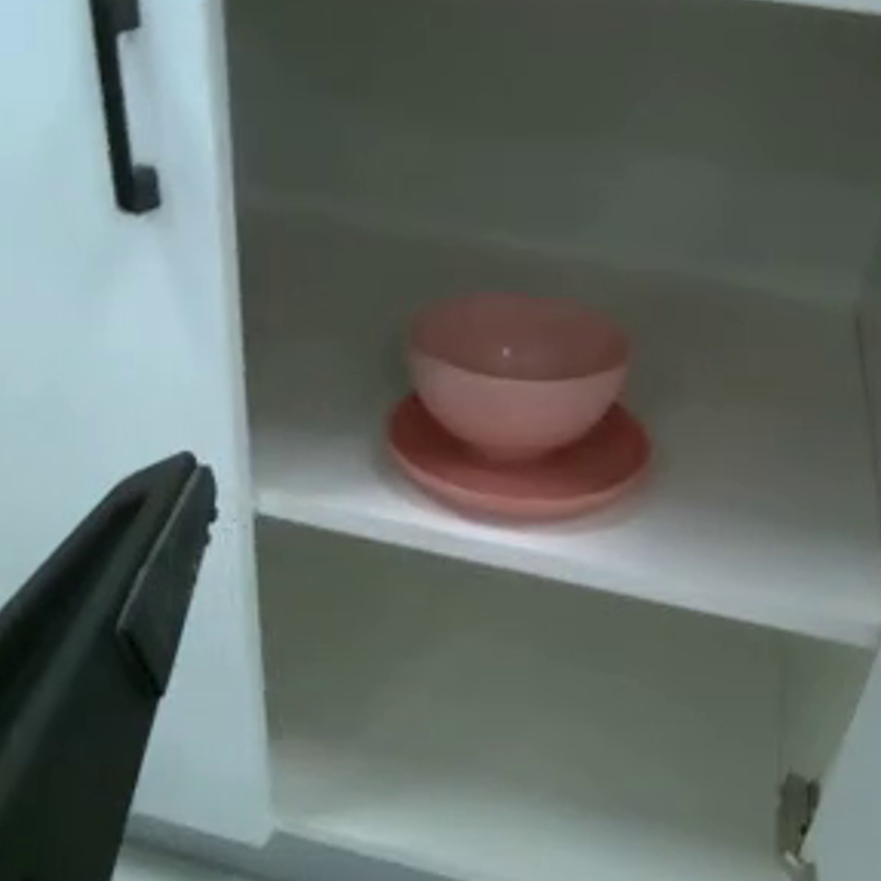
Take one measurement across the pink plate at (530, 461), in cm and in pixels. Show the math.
Real size ≈ 15.5 cm
Endpoints: (393, 455), (644, 466)
Size in pixels = √((644 - 393)² + (466 - 455)²) = 251 px
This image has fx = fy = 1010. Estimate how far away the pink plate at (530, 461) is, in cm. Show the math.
Distance from the camera = focal length × real size / size in pixels = 1010 × 15.5 / 251 = 62.4 cm
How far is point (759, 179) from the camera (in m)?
0.895
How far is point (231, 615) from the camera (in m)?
0.612
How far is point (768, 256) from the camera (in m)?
0.931
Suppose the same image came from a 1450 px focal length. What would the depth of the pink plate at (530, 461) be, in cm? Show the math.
Distance from the camera = focal length × real size / size in pixels = 1450 × 15.5 / 251 = 89.5 cm
